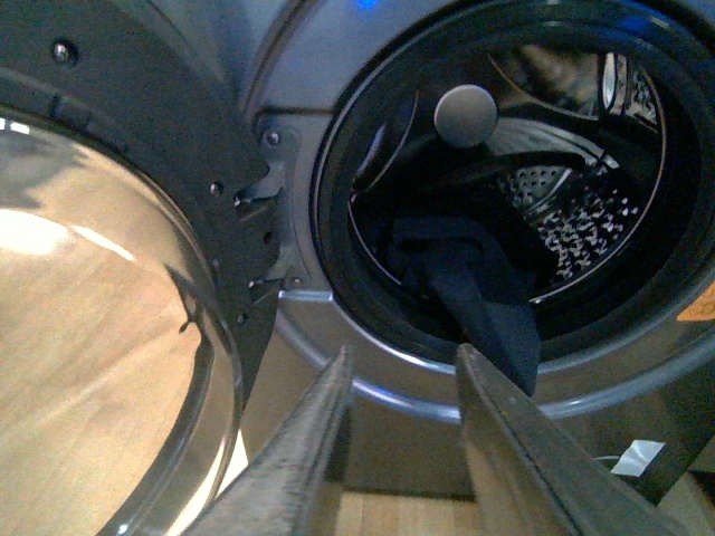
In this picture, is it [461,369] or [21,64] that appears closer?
[461,369]

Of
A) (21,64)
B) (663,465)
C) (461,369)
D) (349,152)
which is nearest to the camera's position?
(461,369)

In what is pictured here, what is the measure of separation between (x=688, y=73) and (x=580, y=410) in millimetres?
371

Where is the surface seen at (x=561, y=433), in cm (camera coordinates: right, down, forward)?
(3.3, 2.5, 7.1)

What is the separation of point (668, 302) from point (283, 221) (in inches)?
15.37

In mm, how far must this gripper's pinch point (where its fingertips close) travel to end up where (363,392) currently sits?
460

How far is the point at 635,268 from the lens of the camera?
0.471m

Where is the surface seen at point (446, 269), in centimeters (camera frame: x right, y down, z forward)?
(10.5, -0.6, 52.7)

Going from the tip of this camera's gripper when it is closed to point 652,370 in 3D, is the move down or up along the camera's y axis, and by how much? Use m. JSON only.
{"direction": "down", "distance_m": 0.085}

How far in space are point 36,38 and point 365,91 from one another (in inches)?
8.28

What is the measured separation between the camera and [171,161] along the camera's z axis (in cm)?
27.4

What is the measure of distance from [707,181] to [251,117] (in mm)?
392

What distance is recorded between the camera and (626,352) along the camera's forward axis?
18.92 inches

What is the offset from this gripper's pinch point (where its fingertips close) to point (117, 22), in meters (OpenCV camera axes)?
(-0.130, -0.149, 0.122)

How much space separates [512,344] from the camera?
0.476 m

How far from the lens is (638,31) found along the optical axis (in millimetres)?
309

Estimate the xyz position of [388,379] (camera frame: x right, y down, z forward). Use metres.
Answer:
(0.038, 0.126, 0.537)

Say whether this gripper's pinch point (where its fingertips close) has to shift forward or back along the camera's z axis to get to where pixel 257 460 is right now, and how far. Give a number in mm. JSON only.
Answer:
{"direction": "back", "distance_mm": 37}

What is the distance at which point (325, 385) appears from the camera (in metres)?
0.081

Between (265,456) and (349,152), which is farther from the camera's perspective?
(349,152)

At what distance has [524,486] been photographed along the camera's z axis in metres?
0.067

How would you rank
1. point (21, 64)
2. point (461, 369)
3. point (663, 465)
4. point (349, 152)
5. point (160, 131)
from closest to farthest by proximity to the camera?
1. point (461, 369)
2. point (21, 64)
3. point (160, 131)
4. point (349, 152)
5. point (663, 465)

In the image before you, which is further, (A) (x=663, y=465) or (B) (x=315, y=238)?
(A) (x=663, y=465)

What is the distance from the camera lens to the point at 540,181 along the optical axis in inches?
31.94

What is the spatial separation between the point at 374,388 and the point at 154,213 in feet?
1.214

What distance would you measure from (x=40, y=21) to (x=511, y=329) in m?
0.453

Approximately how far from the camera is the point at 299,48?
0.324 m
